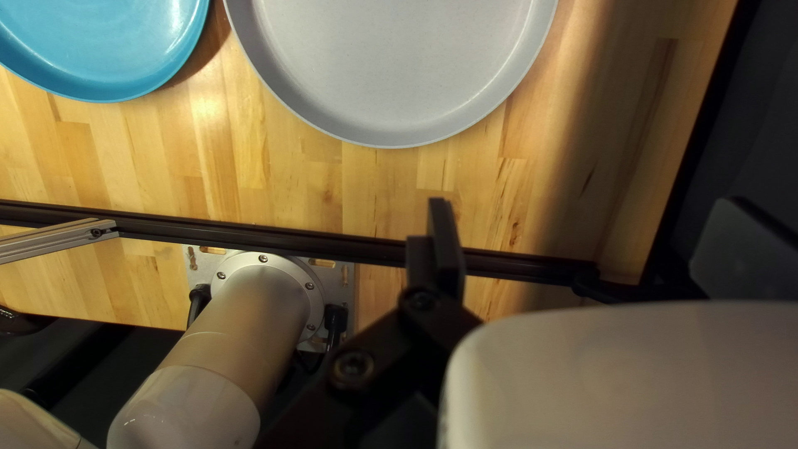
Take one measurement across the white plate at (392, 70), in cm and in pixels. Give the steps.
Real span ≈ 21.3 cm
Edges: (259, 74), (525, 74)
Span in pixels = 525 - 259 = 266 px
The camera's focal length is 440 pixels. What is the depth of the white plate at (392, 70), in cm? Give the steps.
Depth = focal length · real span / span in pixels = 440 · 21.3 / 266 = 35.2 cm
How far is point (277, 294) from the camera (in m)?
0.423
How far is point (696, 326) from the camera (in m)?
0.075
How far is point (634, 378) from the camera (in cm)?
6.6
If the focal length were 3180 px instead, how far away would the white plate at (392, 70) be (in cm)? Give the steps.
Depth = focal length · real span / span in pixels = 3180 · 21.3 / 266 = 254.6 cm
